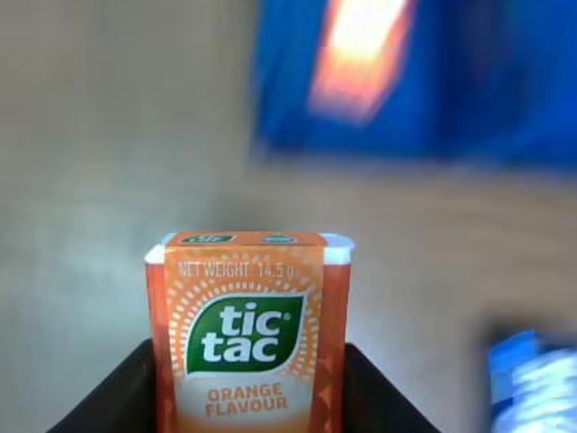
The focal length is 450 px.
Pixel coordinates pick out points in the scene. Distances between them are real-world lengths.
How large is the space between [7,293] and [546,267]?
273mm

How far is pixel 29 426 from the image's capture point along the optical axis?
199 mm

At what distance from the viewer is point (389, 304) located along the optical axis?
231 mm

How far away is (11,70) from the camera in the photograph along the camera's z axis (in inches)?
8.54

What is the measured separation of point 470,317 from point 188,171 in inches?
6.34

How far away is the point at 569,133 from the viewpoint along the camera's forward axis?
24.5cm

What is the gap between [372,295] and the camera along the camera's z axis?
0.230m

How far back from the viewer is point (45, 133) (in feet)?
0.708

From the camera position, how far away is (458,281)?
0.237 m

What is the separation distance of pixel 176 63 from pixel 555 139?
202mm

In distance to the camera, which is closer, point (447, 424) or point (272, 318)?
point (272, 318)

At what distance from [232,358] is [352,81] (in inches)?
7.11

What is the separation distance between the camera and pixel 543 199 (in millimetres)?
249

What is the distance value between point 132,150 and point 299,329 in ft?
0.573

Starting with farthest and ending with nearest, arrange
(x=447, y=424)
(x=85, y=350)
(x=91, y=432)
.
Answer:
(x=447, y=424) → (x=85, y=350) → (x=91, y=432)

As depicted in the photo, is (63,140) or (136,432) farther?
(63,140)

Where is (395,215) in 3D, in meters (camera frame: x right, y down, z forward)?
(0.054, -0.001, 0.236)

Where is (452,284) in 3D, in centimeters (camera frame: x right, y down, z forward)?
(8.3, 3.4, 23.6)

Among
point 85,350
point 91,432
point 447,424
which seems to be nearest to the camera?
point 91,432

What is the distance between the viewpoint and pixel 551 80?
0.798ft

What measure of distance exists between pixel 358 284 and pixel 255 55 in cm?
13.2

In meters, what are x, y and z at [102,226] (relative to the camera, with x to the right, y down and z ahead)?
(-0.094, 0.005, 0.215)

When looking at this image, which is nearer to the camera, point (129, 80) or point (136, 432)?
point (136, 432)
